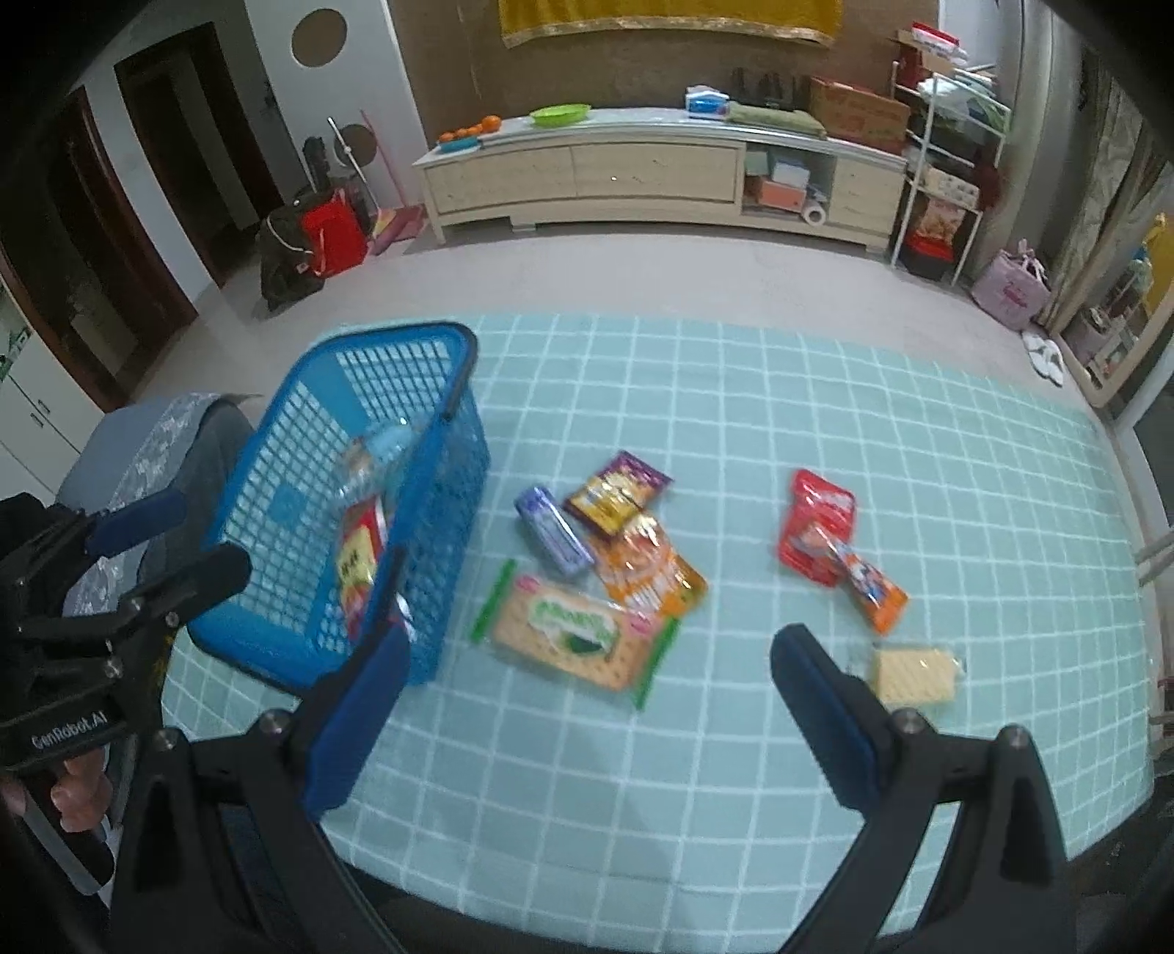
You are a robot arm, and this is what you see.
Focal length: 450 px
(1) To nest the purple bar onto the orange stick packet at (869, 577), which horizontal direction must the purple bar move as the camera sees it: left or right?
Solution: right
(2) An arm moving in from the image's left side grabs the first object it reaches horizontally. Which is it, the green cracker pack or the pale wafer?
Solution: the green cracker pack
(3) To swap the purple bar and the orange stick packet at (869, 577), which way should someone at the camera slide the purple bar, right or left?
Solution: right
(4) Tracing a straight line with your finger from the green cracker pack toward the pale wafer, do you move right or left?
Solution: right
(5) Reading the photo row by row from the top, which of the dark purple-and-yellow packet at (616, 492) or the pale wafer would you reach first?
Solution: the dark purple-and-yellow packet
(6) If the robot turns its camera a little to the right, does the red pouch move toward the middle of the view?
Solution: yes
